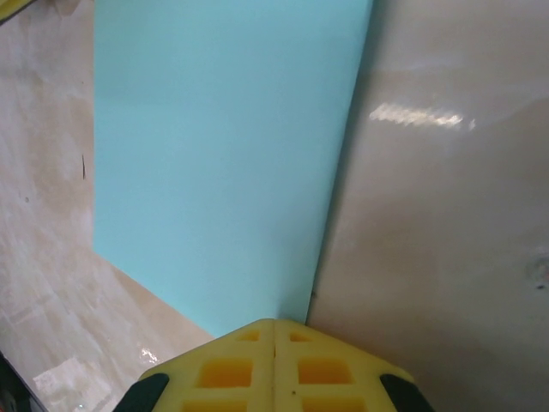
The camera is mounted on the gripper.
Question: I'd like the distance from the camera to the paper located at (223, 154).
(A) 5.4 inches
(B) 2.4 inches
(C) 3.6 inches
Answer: (C) 3.6 inches

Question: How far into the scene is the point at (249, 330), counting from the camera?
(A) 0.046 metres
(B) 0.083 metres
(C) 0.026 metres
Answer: (B) 0.083 metres

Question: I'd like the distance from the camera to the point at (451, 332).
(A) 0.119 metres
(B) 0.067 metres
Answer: (B) 0.067 metres

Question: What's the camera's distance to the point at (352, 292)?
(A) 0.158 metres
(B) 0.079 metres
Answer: (B) 0.079 metres

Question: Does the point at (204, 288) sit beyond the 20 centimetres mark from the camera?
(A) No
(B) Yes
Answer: (A) No

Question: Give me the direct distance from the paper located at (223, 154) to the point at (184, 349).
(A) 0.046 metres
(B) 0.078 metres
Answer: (B) 0.078 metres

